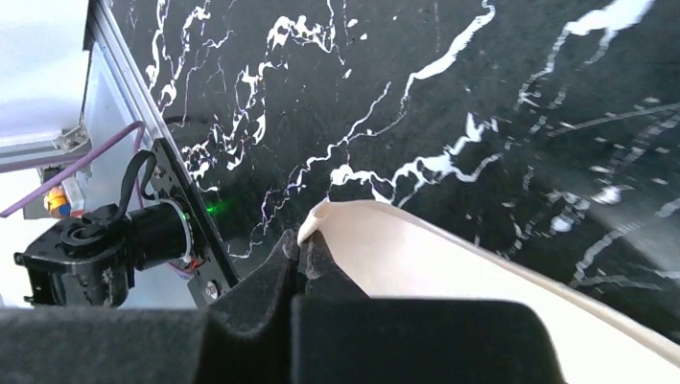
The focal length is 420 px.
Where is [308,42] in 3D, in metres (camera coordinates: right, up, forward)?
(-0.020, 0.095, 0.264)

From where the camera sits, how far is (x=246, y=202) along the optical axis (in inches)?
14.15

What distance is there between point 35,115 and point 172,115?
1.105 feet

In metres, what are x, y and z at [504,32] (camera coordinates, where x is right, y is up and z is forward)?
(0.071, 0.069, 0.181)

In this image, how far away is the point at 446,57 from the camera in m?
0.20

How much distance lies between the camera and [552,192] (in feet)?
0.60

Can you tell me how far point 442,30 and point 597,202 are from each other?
10.3 cm

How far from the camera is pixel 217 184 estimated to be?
1.274ft

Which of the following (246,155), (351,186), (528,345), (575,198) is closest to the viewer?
(528,345)

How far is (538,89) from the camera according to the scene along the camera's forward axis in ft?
0.58

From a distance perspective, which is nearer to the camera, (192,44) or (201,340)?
(201,340)

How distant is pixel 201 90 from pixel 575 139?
0.30 meters

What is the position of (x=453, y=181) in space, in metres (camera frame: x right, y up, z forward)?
(0.058, 0.005, 0.216)

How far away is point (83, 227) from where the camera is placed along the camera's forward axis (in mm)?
360

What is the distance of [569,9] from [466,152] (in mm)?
73

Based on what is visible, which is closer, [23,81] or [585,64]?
[585,64]

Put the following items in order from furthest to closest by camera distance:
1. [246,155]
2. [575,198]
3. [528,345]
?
[246,155] > [575,198] > [528,345]

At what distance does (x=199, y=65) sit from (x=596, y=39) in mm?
305

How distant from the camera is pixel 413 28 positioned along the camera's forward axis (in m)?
0.21

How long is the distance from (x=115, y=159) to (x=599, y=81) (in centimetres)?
59.9

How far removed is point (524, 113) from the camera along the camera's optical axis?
7.23 inches

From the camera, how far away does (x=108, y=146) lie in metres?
0.54

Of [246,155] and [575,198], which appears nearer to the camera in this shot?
[575,198]
